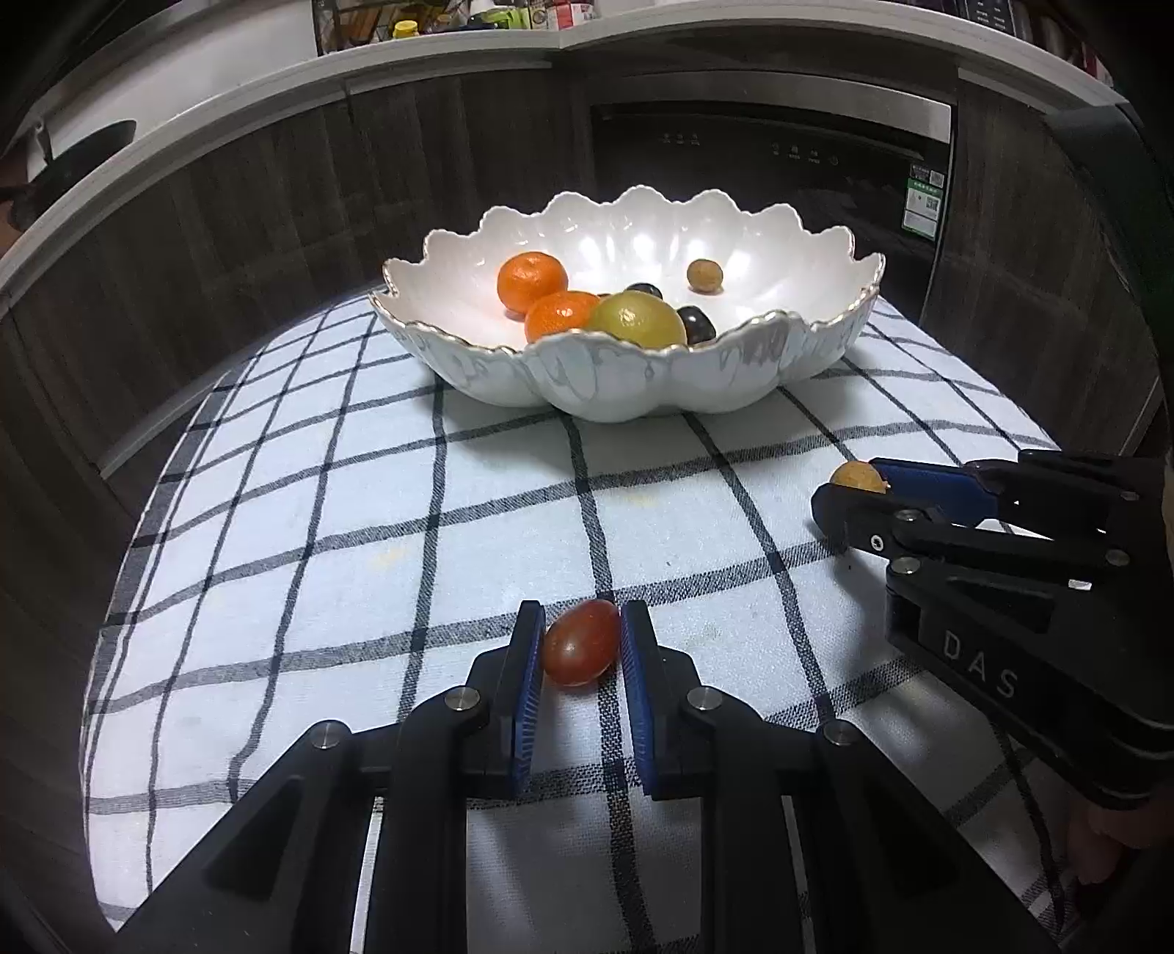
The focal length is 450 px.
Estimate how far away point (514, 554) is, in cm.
16.1
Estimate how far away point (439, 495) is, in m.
0.185
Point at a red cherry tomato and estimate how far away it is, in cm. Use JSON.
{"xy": [579, 644], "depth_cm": 11.3}
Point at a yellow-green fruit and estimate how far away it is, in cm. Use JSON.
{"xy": [636, 318], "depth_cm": 17.7}
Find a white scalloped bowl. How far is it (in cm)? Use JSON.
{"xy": [630, 382], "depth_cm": 14.5}
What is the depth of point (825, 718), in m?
0.106
